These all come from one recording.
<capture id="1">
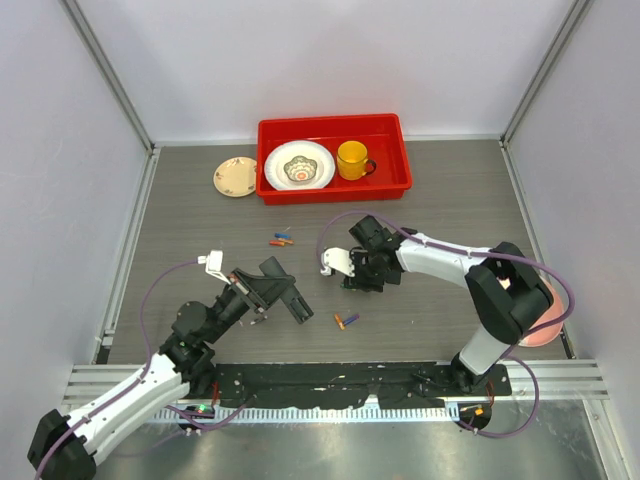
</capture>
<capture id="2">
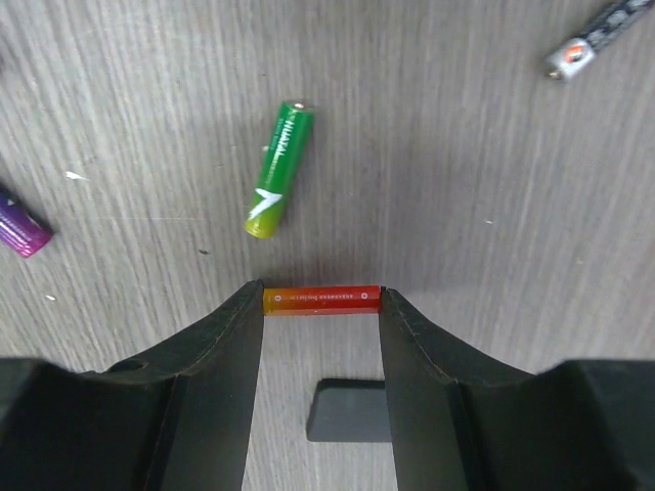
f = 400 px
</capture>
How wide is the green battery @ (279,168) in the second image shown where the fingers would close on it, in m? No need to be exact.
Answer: Something like 0.01 meters.
